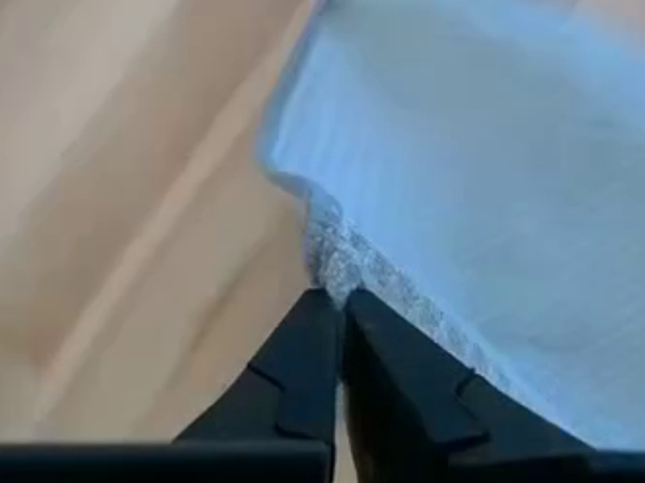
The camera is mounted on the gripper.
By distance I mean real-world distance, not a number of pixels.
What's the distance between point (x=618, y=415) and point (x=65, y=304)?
~208 mm
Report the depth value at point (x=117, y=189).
~257 mm
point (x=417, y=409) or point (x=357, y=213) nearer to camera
Point (x=417, y=409)
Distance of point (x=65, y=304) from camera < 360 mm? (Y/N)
Y
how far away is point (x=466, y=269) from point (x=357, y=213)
~43 mm
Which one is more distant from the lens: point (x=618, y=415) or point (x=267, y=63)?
Point (x=267, y=63)
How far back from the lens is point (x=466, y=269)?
~223 mm
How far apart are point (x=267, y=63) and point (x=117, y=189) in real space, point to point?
~81 mm
